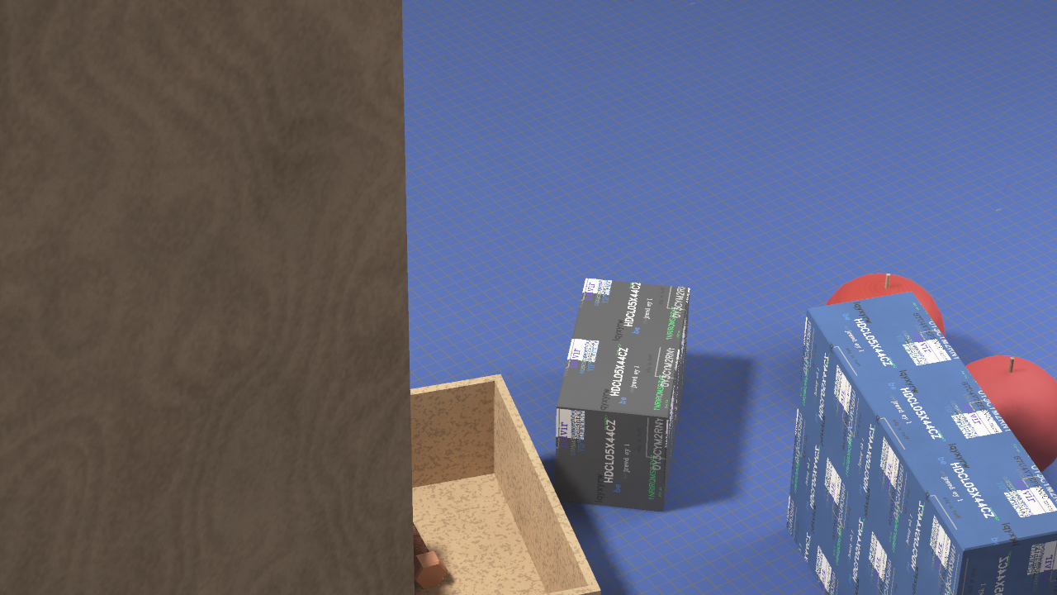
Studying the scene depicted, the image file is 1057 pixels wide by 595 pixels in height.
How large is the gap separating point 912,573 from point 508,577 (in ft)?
0.856

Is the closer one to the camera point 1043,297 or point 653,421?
point 653,421

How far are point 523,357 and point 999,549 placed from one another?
46.7 centimetres

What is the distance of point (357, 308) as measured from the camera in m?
0.800

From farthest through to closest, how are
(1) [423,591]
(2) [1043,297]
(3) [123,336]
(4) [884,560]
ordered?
(2) [1043,297]
(1) [423,591]
(4) [884,560]
(3) [123,336]

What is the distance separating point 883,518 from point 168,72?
29.04 inches

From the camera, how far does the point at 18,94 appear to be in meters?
0.639

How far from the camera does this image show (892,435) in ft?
4.290

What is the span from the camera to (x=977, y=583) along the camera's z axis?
1.251m

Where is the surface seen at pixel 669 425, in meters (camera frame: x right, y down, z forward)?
(0.084, 0.076, 1.480)

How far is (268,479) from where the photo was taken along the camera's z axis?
79.6 centimetres

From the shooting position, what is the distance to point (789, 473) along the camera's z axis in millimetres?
1537

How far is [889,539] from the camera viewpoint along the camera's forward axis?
133.1 centimetres

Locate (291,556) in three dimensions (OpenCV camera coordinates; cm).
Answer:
(-7.9, 8.6, 82.4)

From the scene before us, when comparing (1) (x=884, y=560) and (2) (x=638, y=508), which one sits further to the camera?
(2) (x=638, y=508)

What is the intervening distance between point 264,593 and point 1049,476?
82.9cm

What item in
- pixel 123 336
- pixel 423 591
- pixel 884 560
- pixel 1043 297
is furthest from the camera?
pixel 1043 297

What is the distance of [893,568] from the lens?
1331 mm

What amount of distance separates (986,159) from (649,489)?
48.4 cm

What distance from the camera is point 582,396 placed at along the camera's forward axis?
1.478 metres

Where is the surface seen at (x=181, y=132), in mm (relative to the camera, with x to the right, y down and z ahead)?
(-98, -46, 696)

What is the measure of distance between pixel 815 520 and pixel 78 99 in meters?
0.856

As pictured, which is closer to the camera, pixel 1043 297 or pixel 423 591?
pixel 423 591
